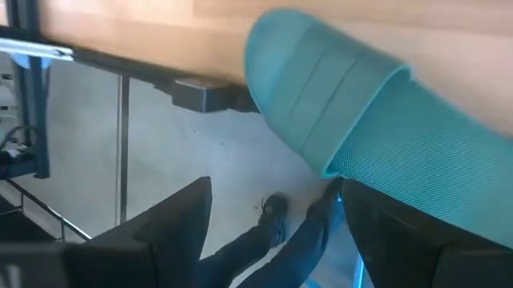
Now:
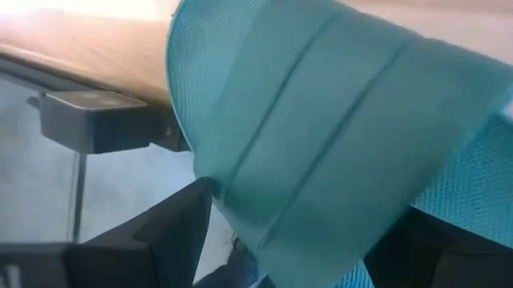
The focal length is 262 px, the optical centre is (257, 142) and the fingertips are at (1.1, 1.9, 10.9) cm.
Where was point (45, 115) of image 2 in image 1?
[175, 93]
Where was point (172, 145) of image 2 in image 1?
[241, 109]
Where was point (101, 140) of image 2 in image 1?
[208, 105]
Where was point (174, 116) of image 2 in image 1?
[248, 91]
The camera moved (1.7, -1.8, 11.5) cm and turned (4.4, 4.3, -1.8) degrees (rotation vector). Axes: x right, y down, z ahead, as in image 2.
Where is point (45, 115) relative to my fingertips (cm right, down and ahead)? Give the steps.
Match in image 1: (175, 93)
Lens distortion: small
With the camera's turn undone = (175, 93) rotated by (-4.4, -4.3, 1.8) degrees = (155, 110)
Parallax in x = 155 - 45 = 110 px
Pixels from centre = 155 - 257 = -102 px
Depth = (focal length * move right - pixels from centre * move ahead) / parallax = (262 * 1.7 - (-102) * 11.5) / 110 = (445.4 - (-1173)) / 110 = 1618.4 / 110 = 14.7 cm
Right of the camera = (x - centre x) * depth / focal length = (45 - 257) * 14.7 / 262 = -11.9 cm
Down from the camera = (y - centre y) * depth / focal length = (115 - 142) * 14.7 / 262 = -1.5 cm
From the fingertips = (right, down, depth) - fingertips = (-11.9, -1.5, 14.7) - (1.1, 1.9, 10.9) = (-13.0, -3.4, 3.8) cm
Is that point where the fingertips would close? no
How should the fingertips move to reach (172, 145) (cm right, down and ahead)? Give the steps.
Match in image 1: (241, 109)
Lens distortion: small
With the camera's turn undone = (241, 109) rotated by (-4.4, -4.3, 1.8) degrees = (222, 128)
Parallax in x = 222 - 172 = 50 px
Pixels from centre = 222 - 257 = -35 px
Depth = (focal length * move right - pixels from centre * move ahead) / parallax = (262 * 1.7 - (-35) * 11.5) / 50 = (445.4 - (-402.5)) / 50 = 847.9 / 50 = 17.0 cm
Right of the camera = (x - centre x) * depth / focal length = (172 - 257) * 17.0 / 262 = -5.5 cm
Down from the camera = (y - centre y) * depth / focal length = (145 - 142) * 17.0 / 262 = 0.2 cm
From the fingertips = (right, down, depth) - fingertips = (-5.5, 0.2, 17.0) - (1.1, 1.9, 10.9) = (-6.6, -1.7, 6.1) cm
Is that point where the fingertips would close? no
